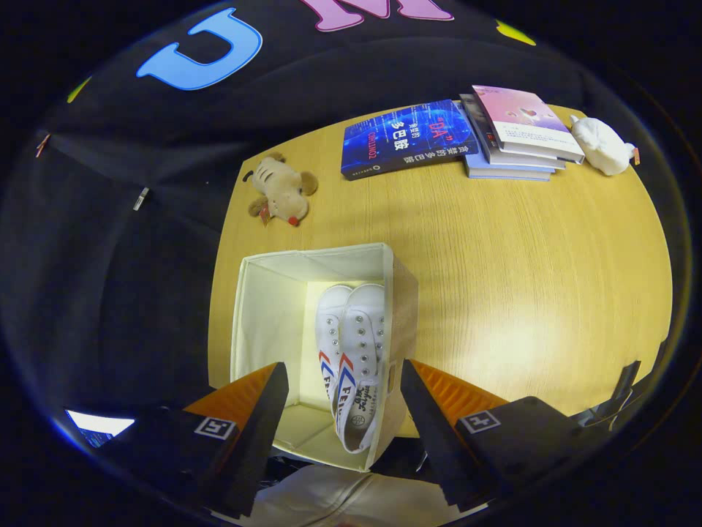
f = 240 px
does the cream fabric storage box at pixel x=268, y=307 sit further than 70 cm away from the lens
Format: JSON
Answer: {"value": false}
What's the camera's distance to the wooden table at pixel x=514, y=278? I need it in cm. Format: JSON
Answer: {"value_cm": 29.6}
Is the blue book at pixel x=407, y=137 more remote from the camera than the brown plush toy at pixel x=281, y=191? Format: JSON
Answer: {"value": false}
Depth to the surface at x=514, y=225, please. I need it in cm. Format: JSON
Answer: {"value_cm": 31.6}
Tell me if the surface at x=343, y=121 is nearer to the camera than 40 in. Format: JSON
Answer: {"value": true}
